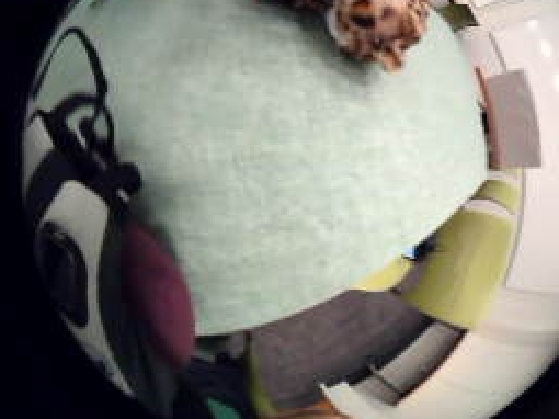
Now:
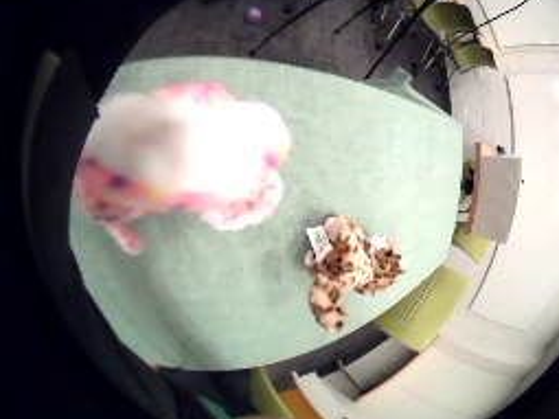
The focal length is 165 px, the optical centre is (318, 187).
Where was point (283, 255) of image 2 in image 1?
out of view
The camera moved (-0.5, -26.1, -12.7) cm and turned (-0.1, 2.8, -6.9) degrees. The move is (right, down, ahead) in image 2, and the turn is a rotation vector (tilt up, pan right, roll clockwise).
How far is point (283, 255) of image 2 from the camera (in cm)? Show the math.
Match in image 1: out of view, so can't triangulate
Depth: about 16.9 cm
